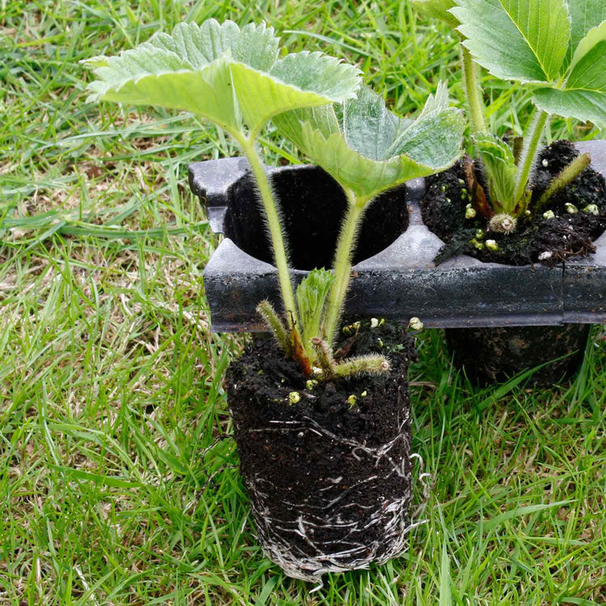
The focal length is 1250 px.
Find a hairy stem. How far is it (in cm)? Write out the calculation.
Pixel: (275, 237)
Opposite edges: (250, 140), (296, 350)
Span in the image = √((296 − 250)² + (350 − 140)²) = 215 px
Actual span ≈ 7.1 cm
Depth = focal length × actual span / span in the image = 1250 × 7.1 / 215 = 41.3 cm
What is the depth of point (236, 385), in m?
0.418
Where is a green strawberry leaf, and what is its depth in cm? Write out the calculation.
Pixel: (222, 75)
Opposite edges: (86, 63), (358, 80)
Span in the image = √((358 − 86)² + (80 − 63)²) = 273 px
Actual span ≈ 8.1 cm
Depth = focal length × actual span / span in the image = 1250 × 8.1 / 273 = 37.1 cm
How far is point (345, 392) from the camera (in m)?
0.413
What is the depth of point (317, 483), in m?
0.416
